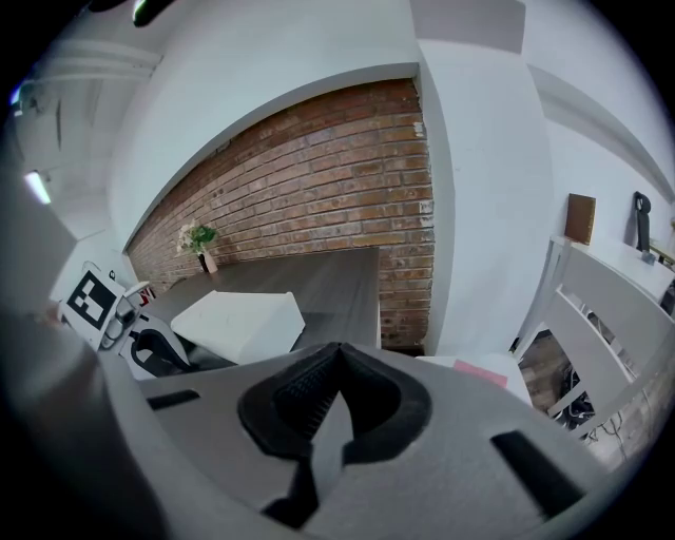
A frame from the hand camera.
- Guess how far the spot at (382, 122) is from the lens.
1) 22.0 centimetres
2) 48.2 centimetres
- 2
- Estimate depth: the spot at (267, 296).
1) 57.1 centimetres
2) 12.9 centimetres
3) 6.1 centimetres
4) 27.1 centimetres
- 4
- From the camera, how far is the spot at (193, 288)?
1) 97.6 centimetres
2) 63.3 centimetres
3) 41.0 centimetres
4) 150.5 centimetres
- 2
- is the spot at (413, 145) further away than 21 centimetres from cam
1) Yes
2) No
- 1
